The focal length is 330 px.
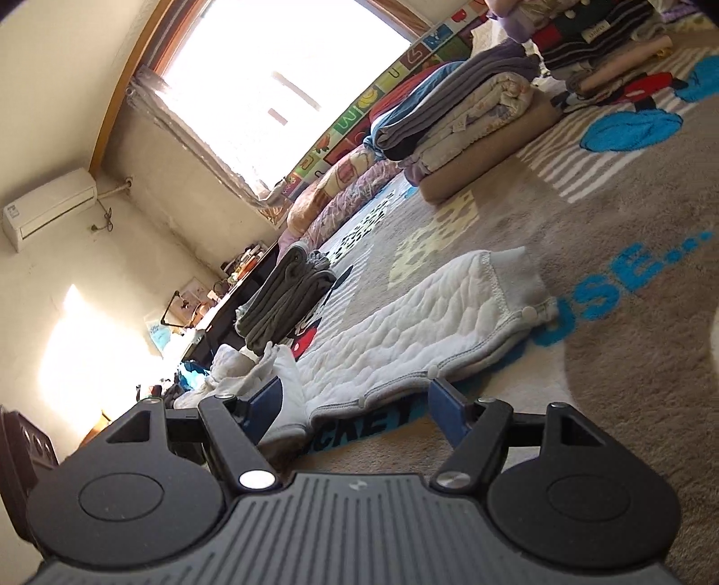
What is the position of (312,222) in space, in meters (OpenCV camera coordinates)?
(-0.204, -0.391, 1.569)

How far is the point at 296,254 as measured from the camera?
676 millimetres

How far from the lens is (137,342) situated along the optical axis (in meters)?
1.715

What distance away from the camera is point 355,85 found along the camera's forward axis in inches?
62.80

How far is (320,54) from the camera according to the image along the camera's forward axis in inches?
59.76

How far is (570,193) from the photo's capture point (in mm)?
209

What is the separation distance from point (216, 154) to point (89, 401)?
5.185 feet

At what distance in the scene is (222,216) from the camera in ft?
7.050

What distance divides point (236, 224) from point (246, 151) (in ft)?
1.760

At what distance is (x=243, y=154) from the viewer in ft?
6.017

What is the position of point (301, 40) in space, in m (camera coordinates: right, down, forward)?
(-0.308, -1.517, 1.477)

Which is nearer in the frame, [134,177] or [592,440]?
[592,440]

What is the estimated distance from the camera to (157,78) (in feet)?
5.238

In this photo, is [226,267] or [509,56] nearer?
[509,56]

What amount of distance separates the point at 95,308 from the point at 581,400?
89.49 inches

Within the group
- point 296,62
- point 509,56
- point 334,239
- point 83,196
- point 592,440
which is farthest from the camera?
point 83,196

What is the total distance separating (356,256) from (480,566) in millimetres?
651

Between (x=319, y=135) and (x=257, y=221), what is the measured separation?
749 millimetres

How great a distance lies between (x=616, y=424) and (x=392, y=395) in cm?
14.3

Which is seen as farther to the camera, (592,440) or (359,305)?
(359,305)

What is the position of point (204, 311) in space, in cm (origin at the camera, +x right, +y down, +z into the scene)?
(-96.4, 4.7, 200.0)

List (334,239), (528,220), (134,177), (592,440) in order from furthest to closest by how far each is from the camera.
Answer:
(134,177), (334,239), (528,220), (592,440)

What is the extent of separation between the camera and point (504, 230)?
0.264 metres
